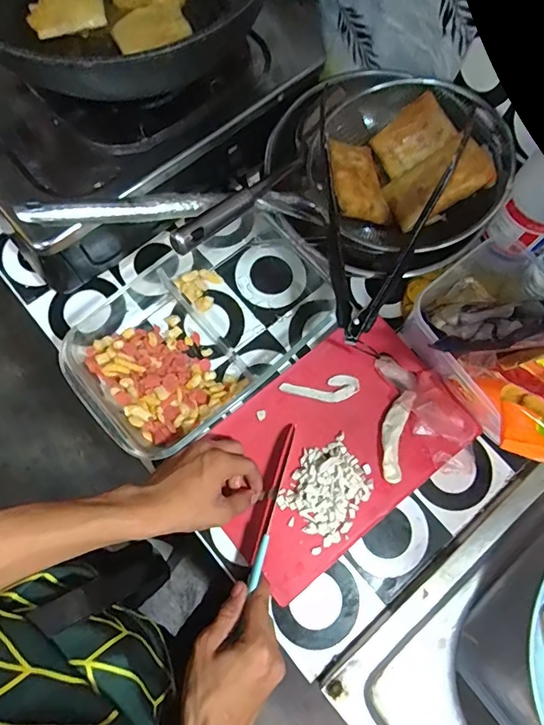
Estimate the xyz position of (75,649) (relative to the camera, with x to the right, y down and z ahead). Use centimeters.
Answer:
(-14.6, 21.3, 35.0)

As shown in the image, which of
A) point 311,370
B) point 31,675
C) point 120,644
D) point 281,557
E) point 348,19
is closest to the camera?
point 31,675

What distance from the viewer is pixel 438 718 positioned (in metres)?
0.435

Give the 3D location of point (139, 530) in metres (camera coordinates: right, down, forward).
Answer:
(-0.110, 0.139, 0.389)

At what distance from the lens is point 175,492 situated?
1.333 ft

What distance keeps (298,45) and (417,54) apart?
19.6 centimetres

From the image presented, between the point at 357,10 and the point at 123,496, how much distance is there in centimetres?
60.0

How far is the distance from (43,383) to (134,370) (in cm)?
97.1

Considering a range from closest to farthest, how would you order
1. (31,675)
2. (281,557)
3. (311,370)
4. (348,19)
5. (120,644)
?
(31,675) → (120,644) → (281,557) → (311,370) → (348,19)

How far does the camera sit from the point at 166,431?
492 millimetres

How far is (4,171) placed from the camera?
1.932 ft

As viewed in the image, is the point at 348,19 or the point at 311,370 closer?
the point at 311,370

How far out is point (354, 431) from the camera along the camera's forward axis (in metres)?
0.506

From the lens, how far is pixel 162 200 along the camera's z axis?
43.3 centimetres

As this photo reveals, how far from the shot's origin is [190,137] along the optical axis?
1.570ft

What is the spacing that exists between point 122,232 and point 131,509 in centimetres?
30.4

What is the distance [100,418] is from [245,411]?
149mm

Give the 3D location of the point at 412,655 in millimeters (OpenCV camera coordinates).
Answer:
(133, 278, 446)

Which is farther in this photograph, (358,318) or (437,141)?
(437,141)

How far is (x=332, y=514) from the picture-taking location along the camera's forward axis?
47.3 cm

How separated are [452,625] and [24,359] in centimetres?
128.8

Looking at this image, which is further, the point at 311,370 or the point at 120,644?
the point at 311,370

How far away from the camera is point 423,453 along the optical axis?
49.5 centimetres
